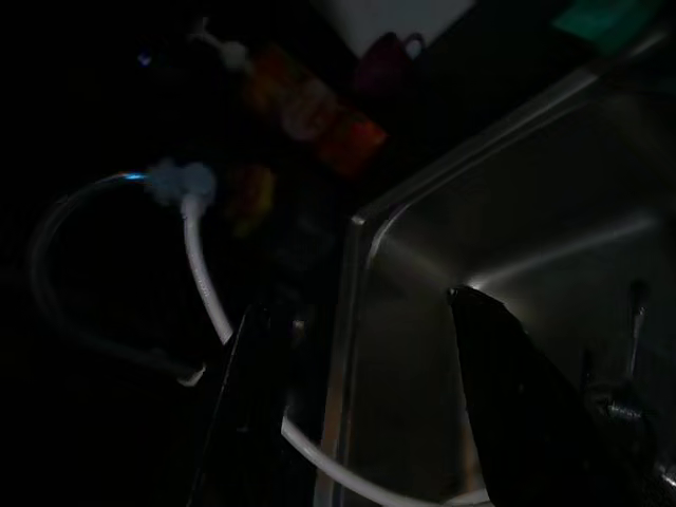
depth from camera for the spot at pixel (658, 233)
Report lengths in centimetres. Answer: approx. 45.2 centimetres
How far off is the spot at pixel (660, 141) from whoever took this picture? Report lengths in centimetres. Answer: approx. 38.6 centimetres
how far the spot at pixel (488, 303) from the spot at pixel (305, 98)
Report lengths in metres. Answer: approx. 0.491 metres
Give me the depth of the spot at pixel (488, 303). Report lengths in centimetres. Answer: approx. 9.3 centimetres
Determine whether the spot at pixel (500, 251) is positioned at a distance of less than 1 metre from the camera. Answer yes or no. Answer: yes
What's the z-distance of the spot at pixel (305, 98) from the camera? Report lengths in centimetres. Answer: approx. 53.3 centimetres
